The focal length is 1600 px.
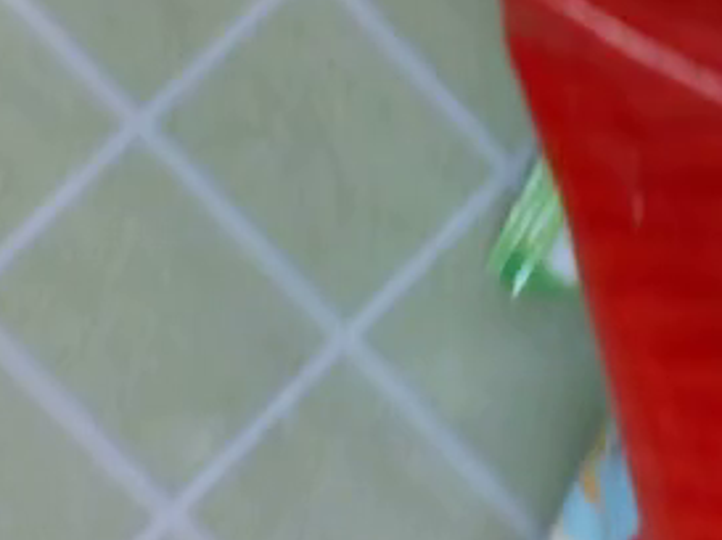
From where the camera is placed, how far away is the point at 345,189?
0.28 meters

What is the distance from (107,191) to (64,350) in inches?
1.08

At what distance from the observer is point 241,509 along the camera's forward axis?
0.893 ft

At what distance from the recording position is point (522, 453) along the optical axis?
0.28 m

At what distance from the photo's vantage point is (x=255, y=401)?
0.897 feet

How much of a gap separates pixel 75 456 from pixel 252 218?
1.95 inches

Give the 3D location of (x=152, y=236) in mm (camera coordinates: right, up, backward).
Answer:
(-35, 6, -273)

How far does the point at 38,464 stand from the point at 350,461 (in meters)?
0.05

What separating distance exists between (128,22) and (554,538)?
0.369 ft

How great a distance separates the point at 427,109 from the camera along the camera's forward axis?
0.28 m

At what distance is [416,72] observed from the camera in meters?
0.28

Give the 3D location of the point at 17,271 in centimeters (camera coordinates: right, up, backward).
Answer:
(-5.7, 0.0, -26.9)

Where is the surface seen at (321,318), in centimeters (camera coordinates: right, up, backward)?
(-0.7, -0.8, -27.6)

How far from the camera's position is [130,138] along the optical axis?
273mm

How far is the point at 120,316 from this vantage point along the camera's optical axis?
27.1 cm

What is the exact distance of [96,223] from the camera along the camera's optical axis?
0.27 m
